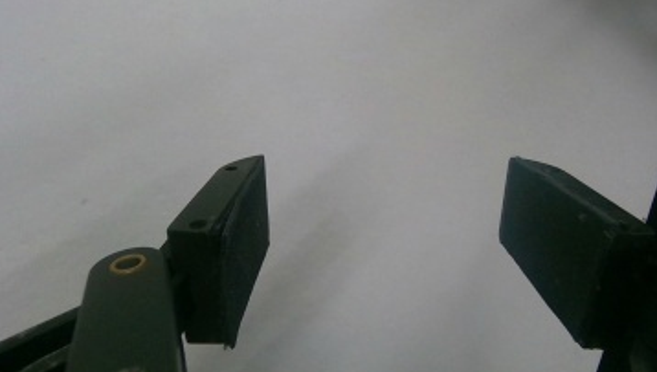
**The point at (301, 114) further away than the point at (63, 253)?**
yep

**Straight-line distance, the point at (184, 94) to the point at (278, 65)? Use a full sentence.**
The direct distance between the point at (184, 94) and the point at (278, 65) works out to 4.6 centimeters.

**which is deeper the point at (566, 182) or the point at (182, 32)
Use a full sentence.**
Between the point at (182, 32) and the point at (566, 182), the one that lies farther from the camera is the point at (182, 32).

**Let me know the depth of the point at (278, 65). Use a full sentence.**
From the lens, the point at (278, 65) is about 19.0 centimeters away.

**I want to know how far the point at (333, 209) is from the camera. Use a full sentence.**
The point at (333, 209) sits 16.3 centimeters from the camera.

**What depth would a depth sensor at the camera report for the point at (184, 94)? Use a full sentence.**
Seen from the camera, the point at (184, 94) lies at a depth of 17.1 centimeters.

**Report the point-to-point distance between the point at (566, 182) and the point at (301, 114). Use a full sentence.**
The Euclidean distance from the point at (566, 182) to the point at (301, 114) measures 12.0 centimeters.

